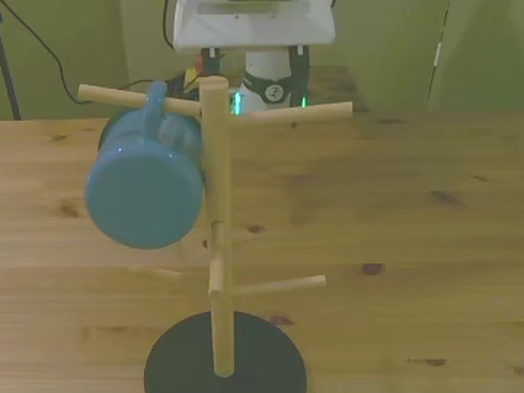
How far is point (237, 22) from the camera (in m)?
0.69
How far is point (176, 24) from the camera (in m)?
0.68
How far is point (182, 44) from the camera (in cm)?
69.3
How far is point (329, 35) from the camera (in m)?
0.70
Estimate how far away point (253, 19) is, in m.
0.69
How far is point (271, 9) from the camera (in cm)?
69.4
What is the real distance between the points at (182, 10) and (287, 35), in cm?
13.0
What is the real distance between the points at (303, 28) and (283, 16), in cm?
2.8
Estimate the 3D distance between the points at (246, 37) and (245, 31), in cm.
0.7
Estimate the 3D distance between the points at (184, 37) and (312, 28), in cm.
15.7
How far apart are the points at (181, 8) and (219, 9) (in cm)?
4.6
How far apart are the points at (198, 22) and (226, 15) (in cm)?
3.5
